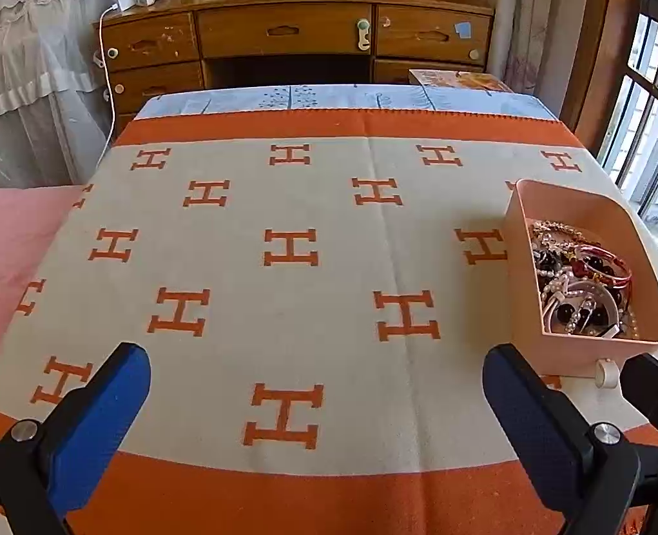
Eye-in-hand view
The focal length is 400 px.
The photo places the surface at 11,270 at a depth of 48.6 centimeters.
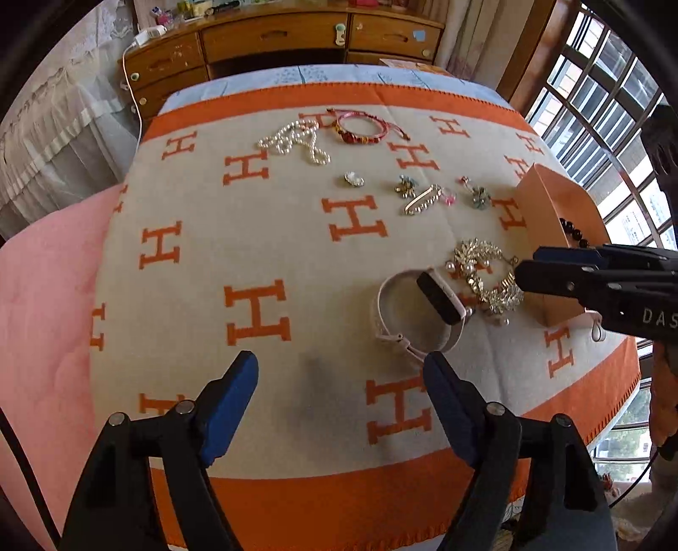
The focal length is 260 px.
The photo places the surface at 348,283 at a depth of 18.9 centimeters.
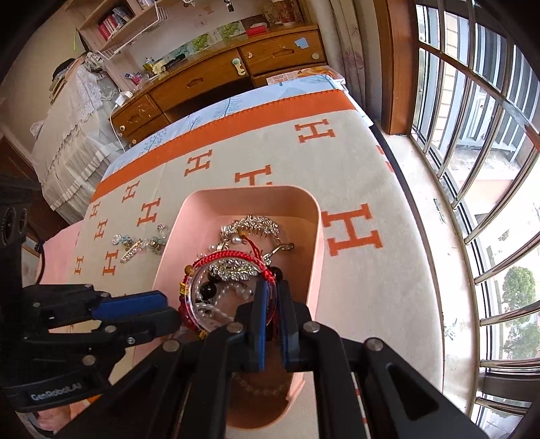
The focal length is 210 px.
The photo places the surface at 219,343 at a depth of 6.9 centimeters.
